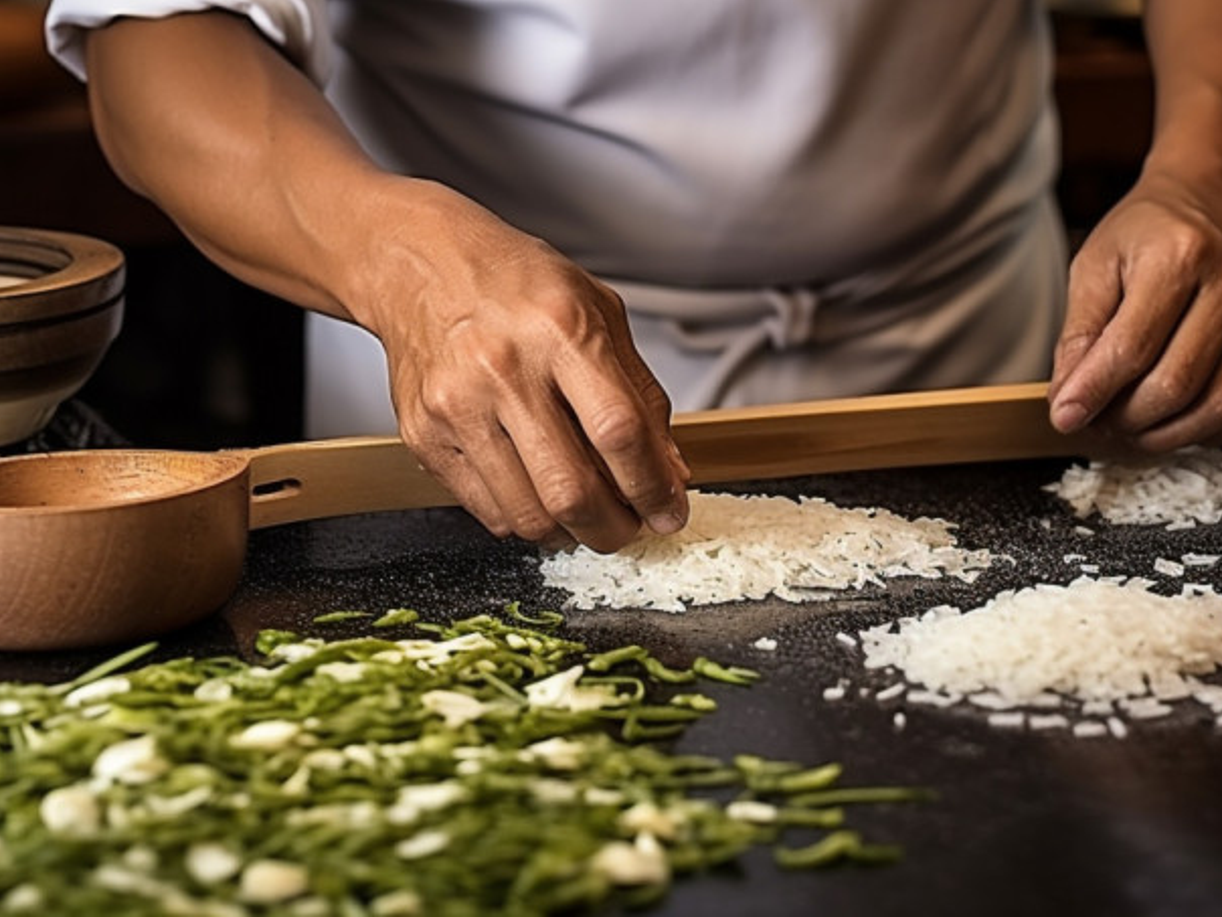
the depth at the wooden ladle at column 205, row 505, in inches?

59.2 inches

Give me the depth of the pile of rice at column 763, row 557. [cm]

159.1 centimetres

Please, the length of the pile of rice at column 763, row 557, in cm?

20.8 centimetres

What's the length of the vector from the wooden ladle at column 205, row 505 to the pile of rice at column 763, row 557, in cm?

26.1 centimetres

